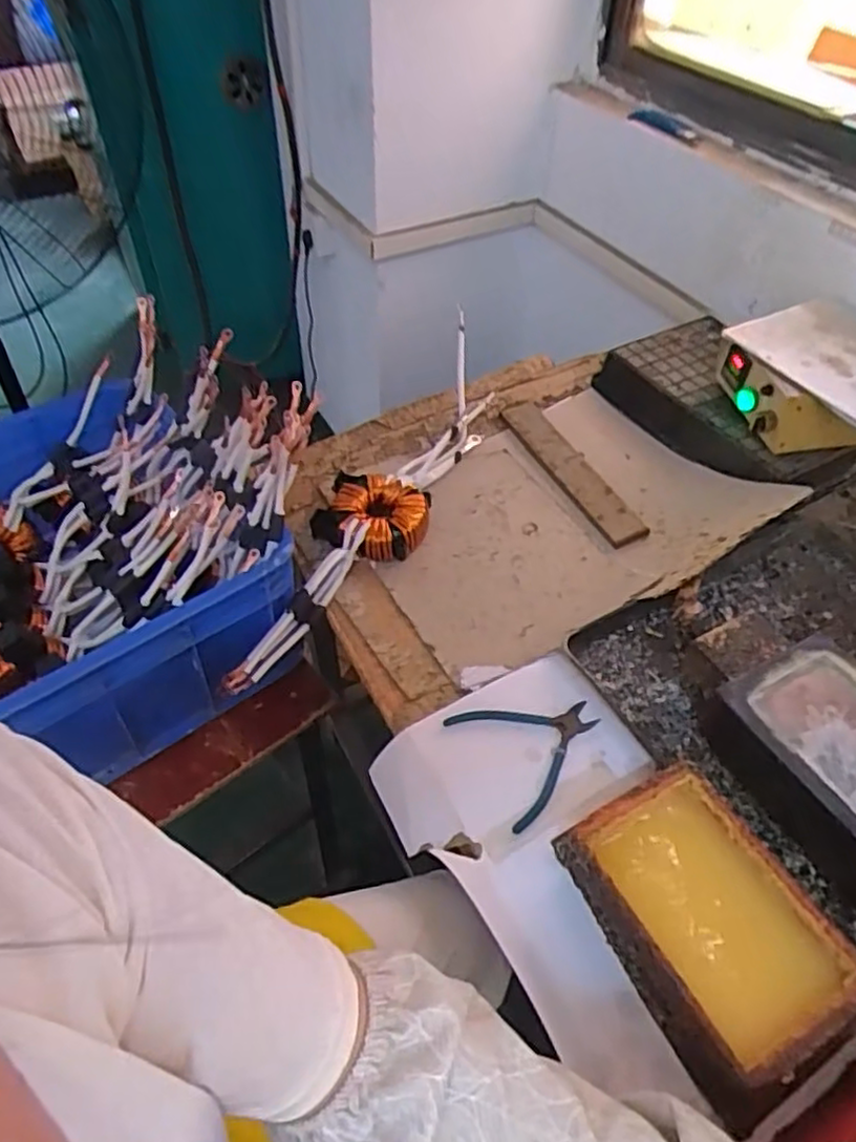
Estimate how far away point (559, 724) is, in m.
0.69
